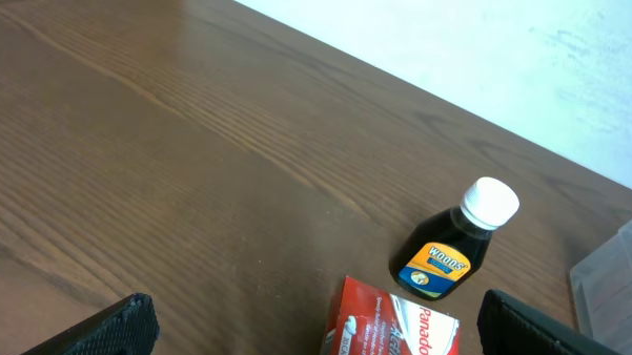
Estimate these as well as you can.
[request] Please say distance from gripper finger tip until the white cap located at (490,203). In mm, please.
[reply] 166
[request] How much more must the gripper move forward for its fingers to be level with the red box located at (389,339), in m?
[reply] 0.079
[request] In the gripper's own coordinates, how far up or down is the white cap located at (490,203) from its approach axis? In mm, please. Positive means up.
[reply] -29
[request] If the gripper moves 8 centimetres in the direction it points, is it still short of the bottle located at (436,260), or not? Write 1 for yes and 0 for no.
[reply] 1
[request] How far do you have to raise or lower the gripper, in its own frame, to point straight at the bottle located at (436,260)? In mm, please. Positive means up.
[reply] -85
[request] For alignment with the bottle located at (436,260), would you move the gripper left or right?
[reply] right
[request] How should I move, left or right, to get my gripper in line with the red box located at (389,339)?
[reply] right
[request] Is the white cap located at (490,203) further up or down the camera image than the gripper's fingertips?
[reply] up
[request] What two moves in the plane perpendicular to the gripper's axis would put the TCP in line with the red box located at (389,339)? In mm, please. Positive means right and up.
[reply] 50, -106
